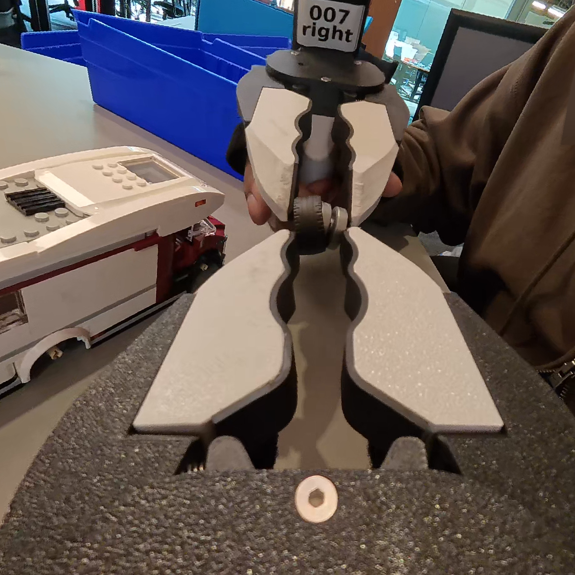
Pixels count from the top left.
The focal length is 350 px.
(1) Compute the depth of point (484, 33) in camera coordinates. Report lengths in millimetres.
Solution: about 618 millimetres
(2) camera to point (302, 306) distance pls
Report lengths in millimetres.
Solution: about 274 millimetres
(3) Determine whether point (233, 370) is positioned at a distance of less than 50 millimetres from the camera.
Solution: nope
(4) Please give distance of point (29, 216) from point (43, 342). Report lengths in millimetres.
Solution: about 58 millimetres
(5) What's the depth to point (149, 134), in millimetres?
Solution: about 450 millimetres
(6) If you measured straight from point (302, 306) to point (233, 370) with a ruler, what would you get, in millimetres?
Solution: about 199 millimetres
